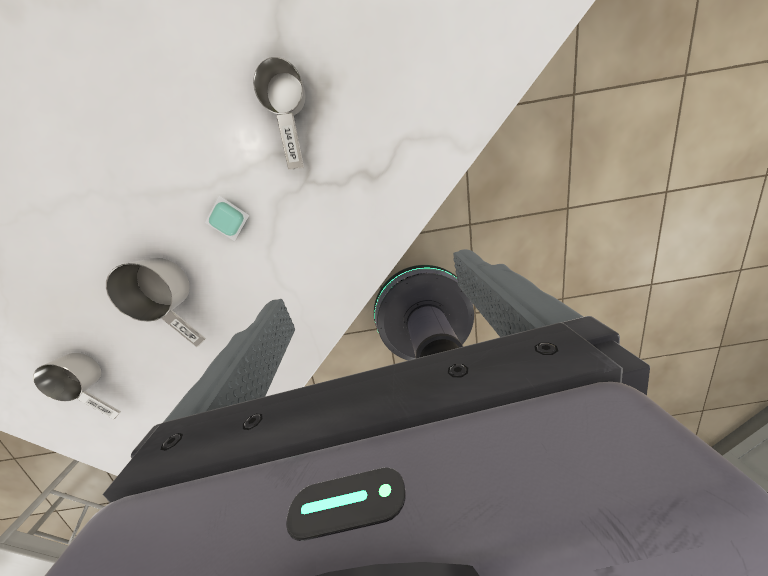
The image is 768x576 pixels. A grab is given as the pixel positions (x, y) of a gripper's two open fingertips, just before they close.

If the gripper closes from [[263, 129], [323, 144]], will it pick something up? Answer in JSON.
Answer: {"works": true}

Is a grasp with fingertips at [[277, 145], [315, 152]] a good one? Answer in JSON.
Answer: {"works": true}

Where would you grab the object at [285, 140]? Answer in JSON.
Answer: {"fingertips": [[274, 132], [311, 136]]}

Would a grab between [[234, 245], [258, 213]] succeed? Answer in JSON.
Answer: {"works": false, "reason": "slips"}

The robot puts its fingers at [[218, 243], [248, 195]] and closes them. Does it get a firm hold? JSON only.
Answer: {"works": true}

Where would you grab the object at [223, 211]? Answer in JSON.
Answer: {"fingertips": [[209, 207], [250, 230]]}

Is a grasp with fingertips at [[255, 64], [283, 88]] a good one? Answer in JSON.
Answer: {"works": true}

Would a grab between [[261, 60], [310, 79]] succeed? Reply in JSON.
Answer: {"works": true}

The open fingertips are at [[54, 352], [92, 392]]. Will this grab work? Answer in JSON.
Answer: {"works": true}

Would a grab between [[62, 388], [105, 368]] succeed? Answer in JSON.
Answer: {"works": true}

